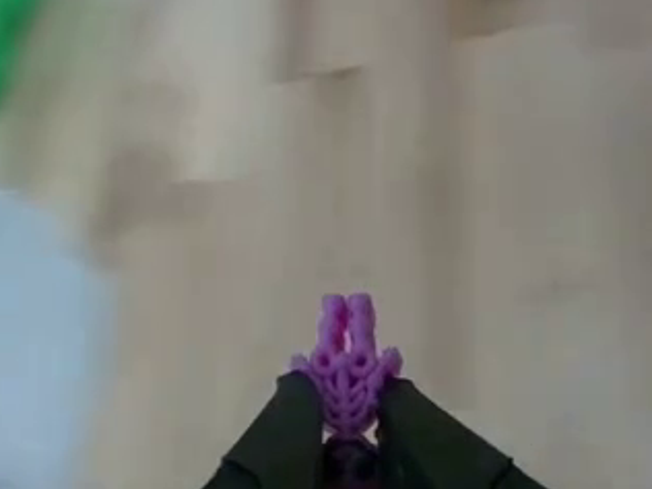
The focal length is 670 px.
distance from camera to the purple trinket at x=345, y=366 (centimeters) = 10.4
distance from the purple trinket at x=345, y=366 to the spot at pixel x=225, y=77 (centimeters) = 25.1
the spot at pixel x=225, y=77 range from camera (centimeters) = 32.8
